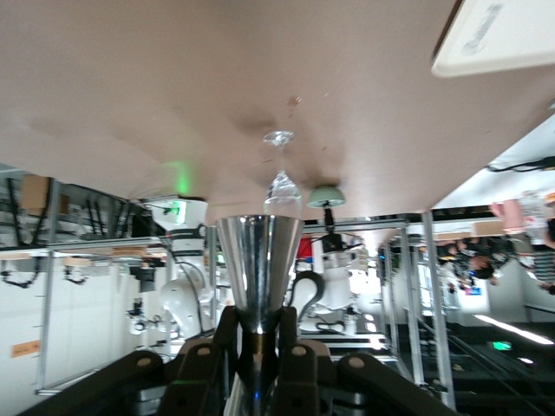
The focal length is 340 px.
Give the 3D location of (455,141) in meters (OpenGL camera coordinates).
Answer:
(0.411, 0.164, -0.783)

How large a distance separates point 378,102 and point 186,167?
522 mm

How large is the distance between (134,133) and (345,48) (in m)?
0.441

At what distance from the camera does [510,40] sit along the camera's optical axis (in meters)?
0.429

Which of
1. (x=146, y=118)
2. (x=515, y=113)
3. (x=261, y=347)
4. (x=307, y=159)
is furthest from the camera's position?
(x=307, y=159)

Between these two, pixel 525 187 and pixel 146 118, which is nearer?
pixel 146 118

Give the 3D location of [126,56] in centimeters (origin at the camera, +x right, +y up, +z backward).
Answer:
(-19.9, 20.0, -42.9)

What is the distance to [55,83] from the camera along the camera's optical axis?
18.91 inches

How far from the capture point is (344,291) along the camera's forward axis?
3.096ft

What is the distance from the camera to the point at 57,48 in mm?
407

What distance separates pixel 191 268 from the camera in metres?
1.188

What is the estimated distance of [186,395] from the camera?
8.8 centimetres

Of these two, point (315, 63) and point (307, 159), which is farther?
point (307, 159)

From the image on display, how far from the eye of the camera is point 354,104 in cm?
58.6

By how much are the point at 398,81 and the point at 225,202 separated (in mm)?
920

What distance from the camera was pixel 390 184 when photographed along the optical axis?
3.826 feet

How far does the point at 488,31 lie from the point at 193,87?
1.315 ft
